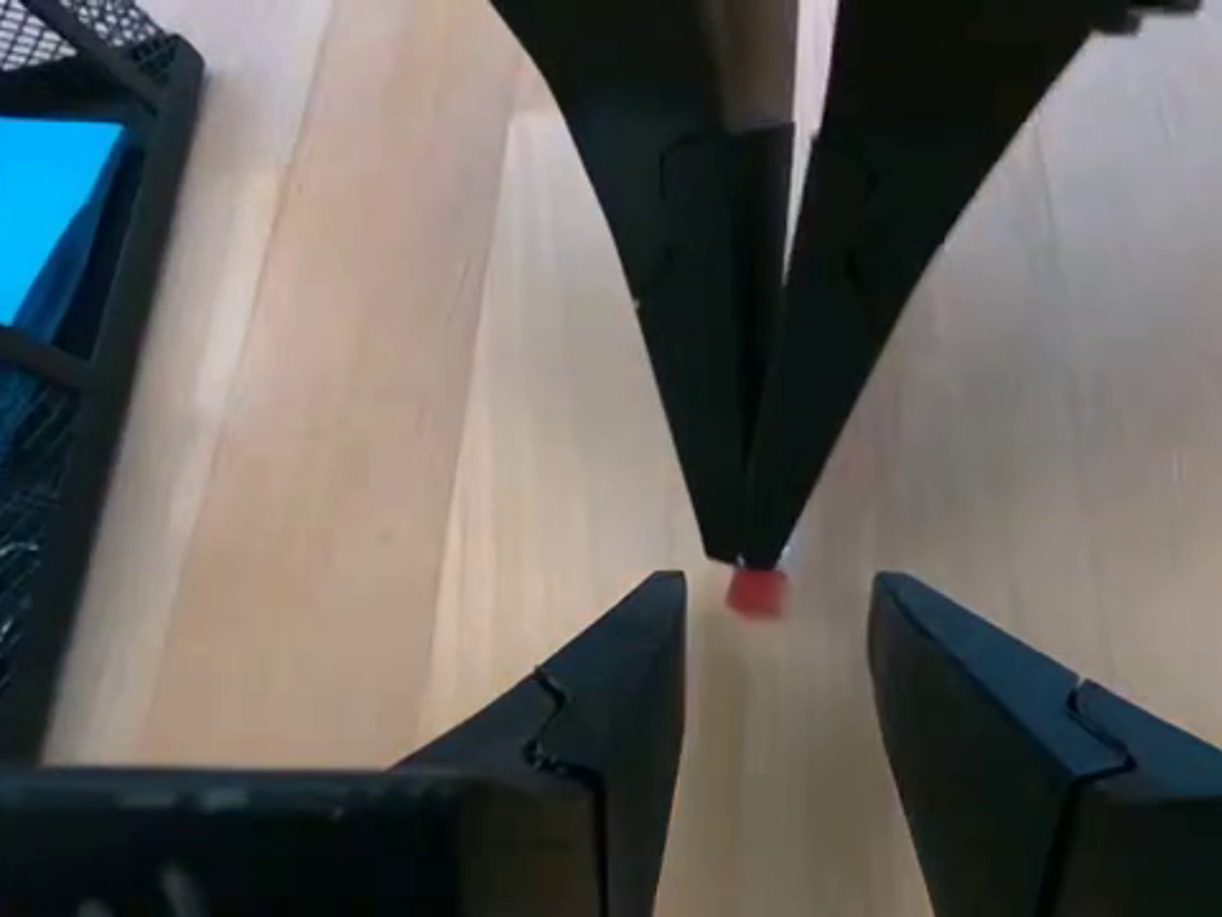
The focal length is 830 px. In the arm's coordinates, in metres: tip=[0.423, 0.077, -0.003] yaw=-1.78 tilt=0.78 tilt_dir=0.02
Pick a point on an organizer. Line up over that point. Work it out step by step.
Organizer: at (42, 87)
Where the gripper would land: (788, 617)
Gap right in the image: about -0.151 m
Gap up in the image: about 0.115 m
Image right, in the arm's axes = (cos(yaw), sin(yaw)) = (cos(-1.78), sin(-1.78)) = (-0.208, -0.978)
Image up, in the arm's axes = (-sin(yaw), cos(yaw)) = (0.978, -0.208)
Move = gap right * image right + gap up * image up = -0.151 * (-0.208, -0.978) + 0.115 * (0.978, -0.208) = (0.144, 0.124) m
Target = tip + move = (0.423, 0.077) + (0.144, 0.124) = (0.567, 0.201) m
Distance to move = sqrt(0.144^2 + 0.124^2) = 0.190 m
Lined up before moving (within 0.02 m)? 0.190 >= 0.02, so no
